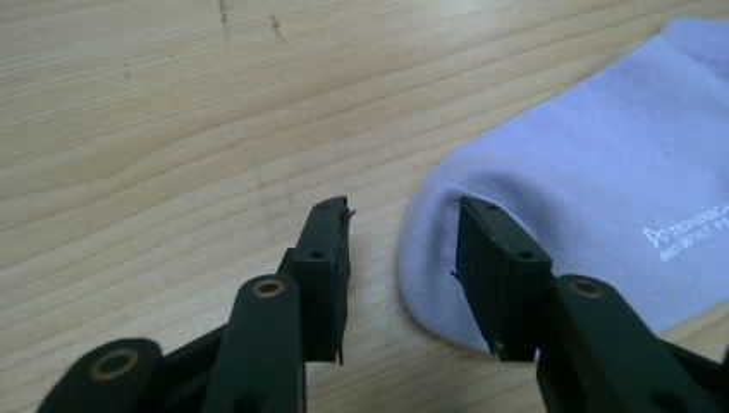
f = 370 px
the spot at 313,240 z distance from camera	78 millimetres
estimated depth of the spot at 284,166	133 millimetres
the spot at 700,190 distance from lens	123 millimetres
the spot at 36,264 distance from the spot at 52,272	7 millimetres
the spot at 52,272 depth value	120 millimetres
